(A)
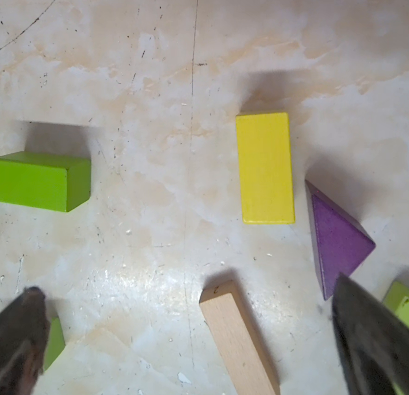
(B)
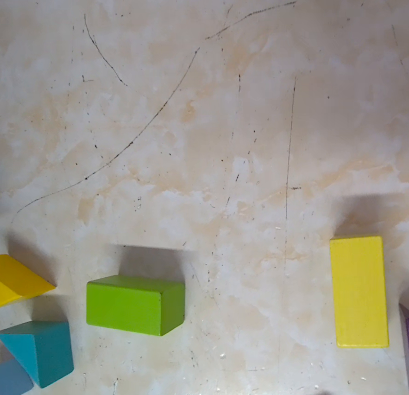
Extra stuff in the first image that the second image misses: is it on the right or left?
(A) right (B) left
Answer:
A
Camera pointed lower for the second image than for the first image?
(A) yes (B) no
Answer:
B
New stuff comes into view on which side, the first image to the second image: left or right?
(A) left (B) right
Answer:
A
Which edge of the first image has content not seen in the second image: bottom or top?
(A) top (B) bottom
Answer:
B
